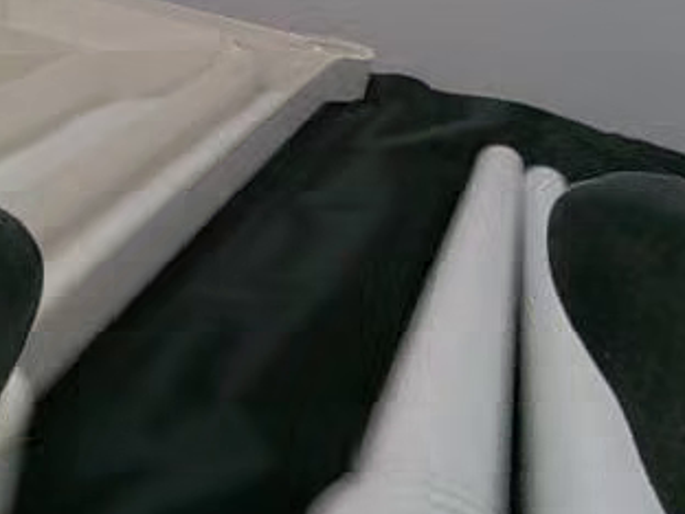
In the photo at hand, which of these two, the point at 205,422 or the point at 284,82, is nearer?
the point at 205,422

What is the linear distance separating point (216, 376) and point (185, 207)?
0.091 metres

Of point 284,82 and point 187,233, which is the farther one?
point 284,82

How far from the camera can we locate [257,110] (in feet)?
1.506

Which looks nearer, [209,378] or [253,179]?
[209,378]

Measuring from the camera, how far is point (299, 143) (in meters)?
0.505

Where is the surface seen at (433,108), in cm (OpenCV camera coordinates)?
(6.5, -10.8, 64.5)

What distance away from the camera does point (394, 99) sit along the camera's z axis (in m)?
0.645

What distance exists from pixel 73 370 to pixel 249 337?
0.066m

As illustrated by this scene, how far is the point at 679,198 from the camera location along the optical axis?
8.9cm

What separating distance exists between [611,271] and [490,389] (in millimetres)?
173

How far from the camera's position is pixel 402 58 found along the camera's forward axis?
71.2 centimetres

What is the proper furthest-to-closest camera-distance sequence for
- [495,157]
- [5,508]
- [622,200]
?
1. [495,157]
2. [5,508]
3. [622,200]

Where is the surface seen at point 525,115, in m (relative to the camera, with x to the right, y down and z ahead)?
(0.135, -0.106, 0.670)

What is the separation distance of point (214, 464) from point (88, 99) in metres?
0.284

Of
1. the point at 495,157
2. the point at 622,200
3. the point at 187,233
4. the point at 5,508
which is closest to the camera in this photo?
the point at 622,200

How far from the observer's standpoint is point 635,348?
8.9 centimetres

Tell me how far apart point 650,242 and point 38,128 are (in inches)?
14.64

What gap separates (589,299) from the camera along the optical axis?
3.75 inches

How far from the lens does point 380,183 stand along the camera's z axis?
48.0 centimetres

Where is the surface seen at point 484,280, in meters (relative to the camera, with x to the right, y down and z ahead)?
(0.050, 0.008, 0.330)

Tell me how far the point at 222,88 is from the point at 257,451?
25.9 cm

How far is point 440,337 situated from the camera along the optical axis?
28.3 cm
